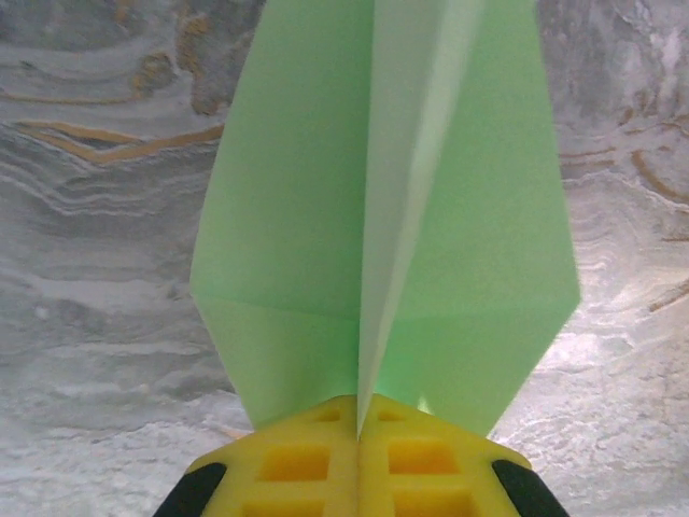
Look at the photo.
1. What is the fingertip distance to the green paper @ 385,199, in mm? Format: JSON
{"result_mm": 49}
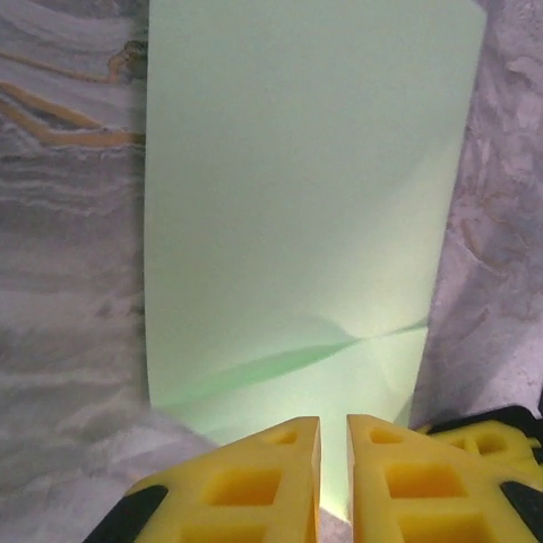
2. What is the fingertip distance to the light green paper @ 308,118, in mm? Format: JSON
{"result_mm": 75}
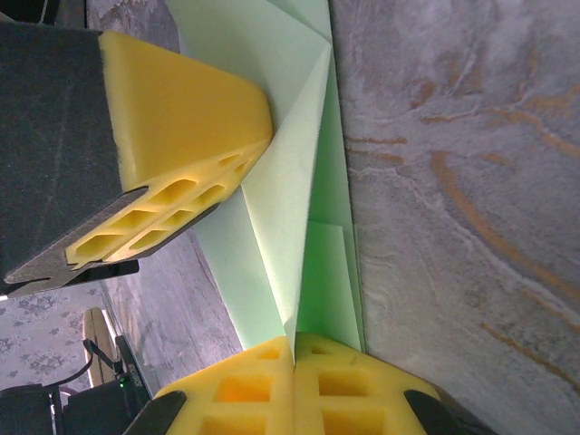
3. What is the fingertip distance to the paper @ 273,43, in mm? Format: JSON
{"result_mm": 81}
